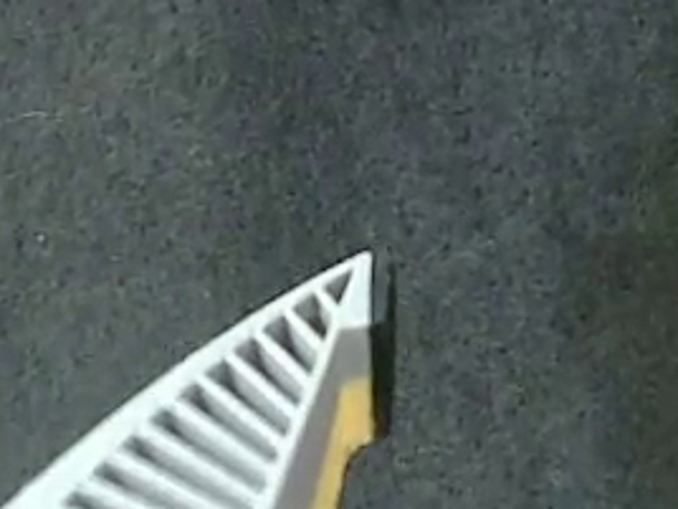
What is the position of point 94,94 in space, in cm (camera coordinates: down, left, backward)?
(-2.5, 3.7, -17.9)

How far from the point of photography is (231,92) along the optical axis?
0.169m

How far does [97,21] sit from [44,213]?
1.20 inches

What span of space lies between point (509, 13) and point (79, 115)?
70 millimetres

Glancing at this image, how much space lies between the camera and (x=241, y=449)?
0.101m

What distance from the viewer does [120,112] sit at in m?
0.177

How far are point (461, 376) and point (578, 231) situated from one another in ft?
0.081

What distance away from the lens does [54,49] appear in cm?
18.3

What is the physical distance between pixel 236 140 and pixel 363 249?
0.085 ft

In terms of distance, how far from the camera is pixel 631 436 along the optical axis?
0.143m

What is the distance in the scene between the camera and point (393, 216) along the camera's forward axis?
0.158 metres

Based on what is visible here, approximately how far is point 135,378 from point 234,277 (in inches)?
0.83

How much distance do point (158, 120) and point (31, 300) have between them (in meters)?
0.034

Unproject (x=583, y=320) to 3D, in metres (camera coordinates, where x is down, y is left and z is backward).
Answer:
(0.009, -0.031, -0.146)

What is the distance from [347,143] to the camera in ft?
0.528

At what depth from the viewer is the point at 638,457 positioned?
0.143 m

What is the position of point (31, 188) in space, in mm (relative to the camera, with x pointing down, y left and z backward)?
(-10, 47, -183)

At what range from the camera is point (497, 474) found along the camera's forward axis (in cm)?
15.0
